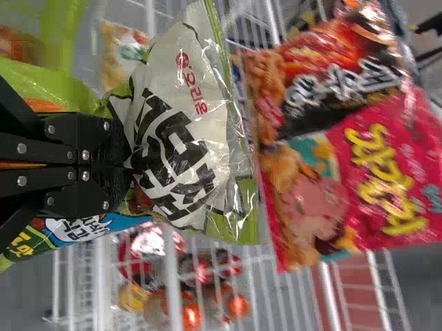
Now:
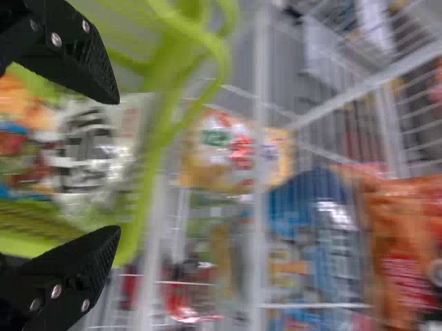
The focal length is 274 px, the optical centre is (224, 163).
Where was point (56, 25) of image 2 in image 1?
on the gripper
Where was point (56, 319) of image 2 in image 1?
on the gripper
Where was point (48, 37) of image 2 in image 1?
on the gripper
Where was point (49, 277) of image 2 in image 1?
on the gripper
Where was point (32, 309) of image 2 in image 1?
on the gripper
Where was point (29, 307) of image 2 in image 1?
on the gripper
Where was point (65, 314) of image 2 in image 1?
on the gripper
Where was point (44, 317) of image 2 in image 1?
on the gripper
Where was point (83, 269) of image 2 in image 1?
on the gripper
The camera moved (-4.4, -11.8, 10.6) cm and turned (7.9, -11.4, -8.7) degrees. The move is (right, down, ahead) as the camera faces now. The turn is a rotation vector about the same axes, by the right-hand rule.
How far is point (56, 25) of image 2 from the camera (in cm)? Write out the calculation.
Match in image 1: it moves with the camera, so can't triangulate
Estimated depth ≈ 10.4 cm
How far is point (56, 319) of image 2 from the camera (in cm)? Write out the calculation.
Match in image 1: it moves with the camera, so can't triangulate
Estimated depth ≈ 10.6 cm
